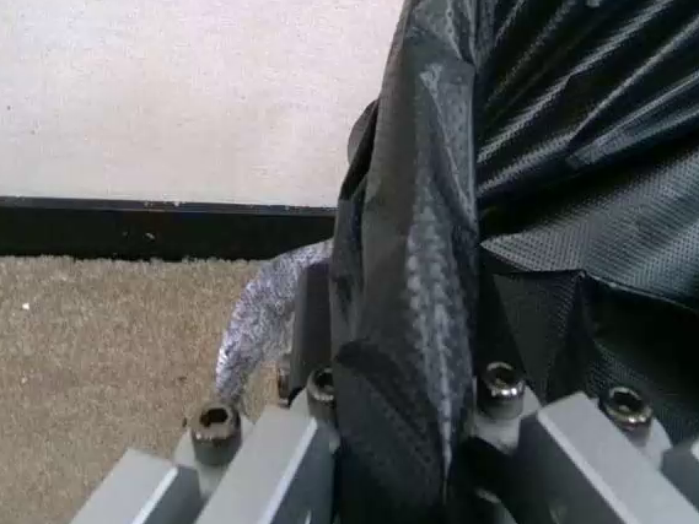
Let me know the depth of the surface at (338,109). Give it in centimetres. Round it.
57 cm.
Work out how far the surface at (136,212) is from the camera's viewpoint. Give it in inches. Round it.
23 in.
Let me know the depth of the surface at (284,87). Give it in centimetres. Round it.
54 cm.
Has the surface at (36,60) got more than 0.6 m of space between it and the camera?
No.
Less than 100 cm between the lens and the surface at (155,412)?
Yes.
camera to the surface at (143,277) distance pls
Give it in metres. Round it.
0.60 m.
